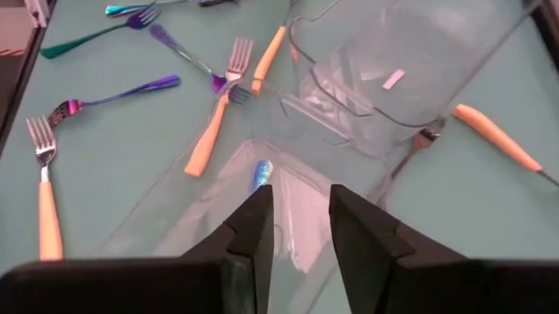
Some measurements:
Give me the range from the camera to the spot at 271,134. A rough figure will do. 37 cm.
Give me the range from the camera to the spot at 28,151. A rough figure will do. 37 cm.
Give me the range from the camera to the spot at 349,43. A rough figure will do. 43 cm.
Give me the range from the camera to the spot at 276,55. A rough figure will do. 42 cm.
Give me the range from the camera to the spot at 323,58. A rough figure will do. 42 cm.
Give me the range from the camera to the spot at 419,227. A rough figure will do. 33 cm.
